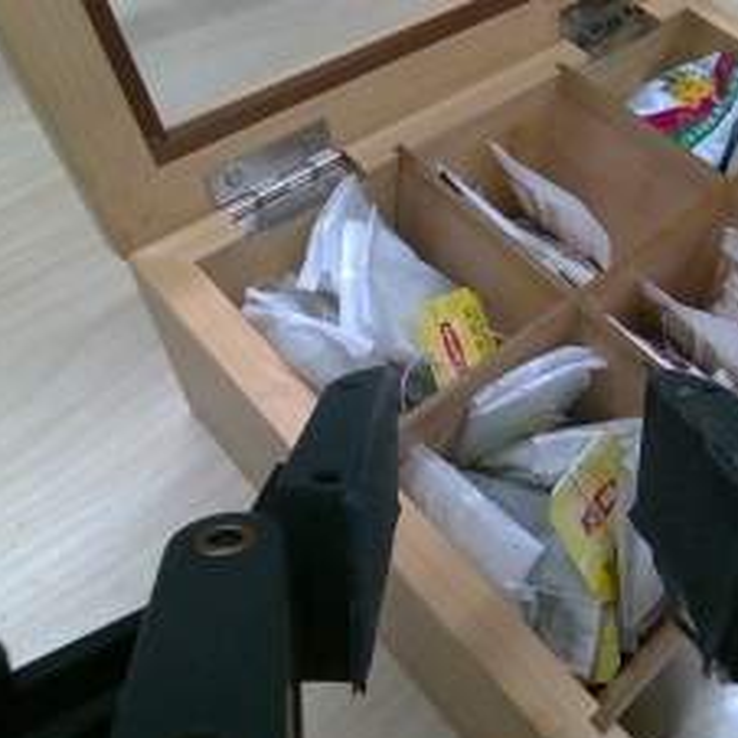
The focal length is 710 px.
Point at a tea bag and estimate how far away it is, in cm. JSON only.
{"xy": [517, 406], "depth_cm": 17.1}
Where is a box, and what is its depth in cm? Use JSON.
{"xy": [471, 76], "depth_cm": 22.4}
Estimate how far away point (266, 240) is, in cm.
18.8
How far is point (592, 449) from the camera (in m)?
0.156
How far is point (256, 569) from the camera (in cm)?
6.6
